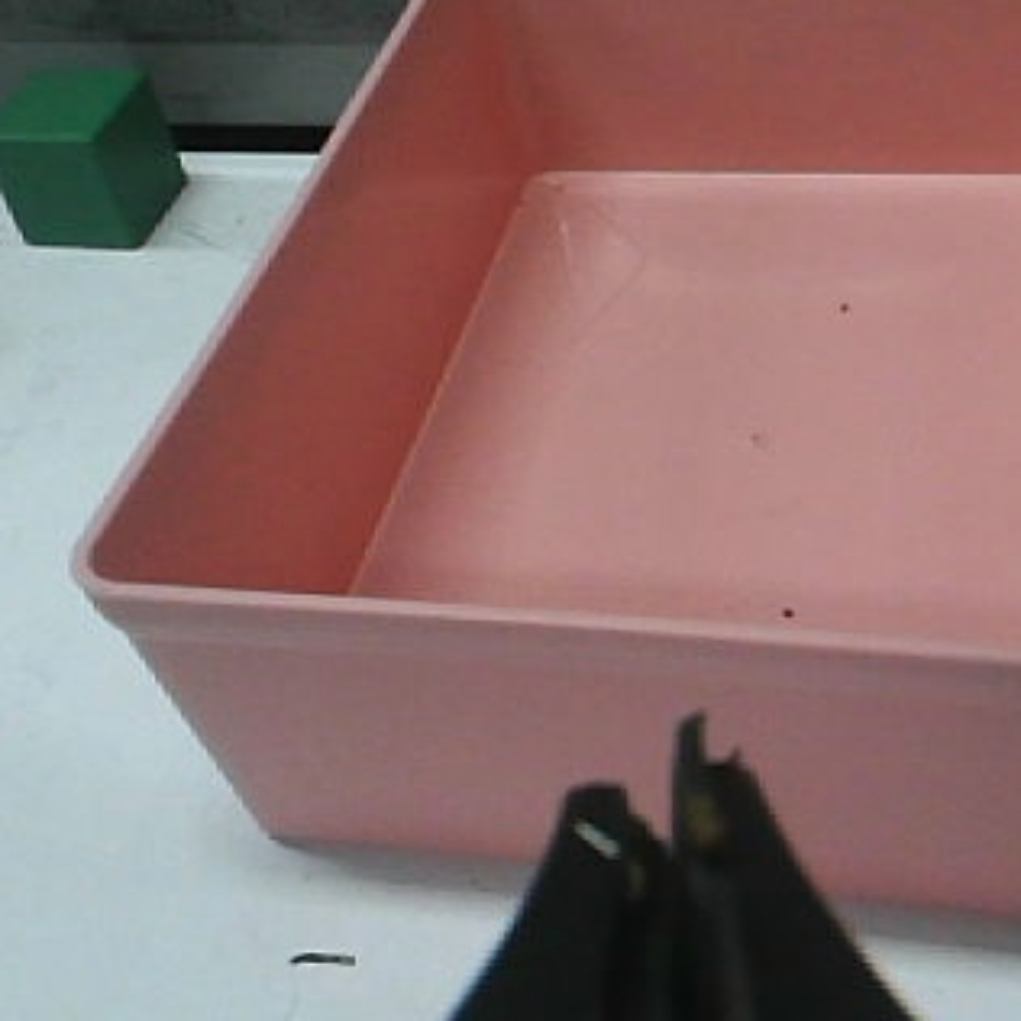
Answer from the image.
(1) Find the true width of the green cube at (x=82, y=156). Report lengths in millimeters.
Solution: approx. 66 millimeters
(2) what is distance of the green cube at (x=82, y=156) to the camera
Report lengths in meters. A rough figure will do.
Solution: approx. 0.58 meters
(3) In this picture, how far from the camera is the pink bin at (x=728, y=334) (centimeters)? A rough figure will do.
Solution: approx. 53 centimeters
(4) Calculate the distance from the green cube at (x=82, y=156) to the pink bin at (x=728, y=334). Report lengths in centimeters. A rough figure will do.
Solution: approx. 25 centimeters
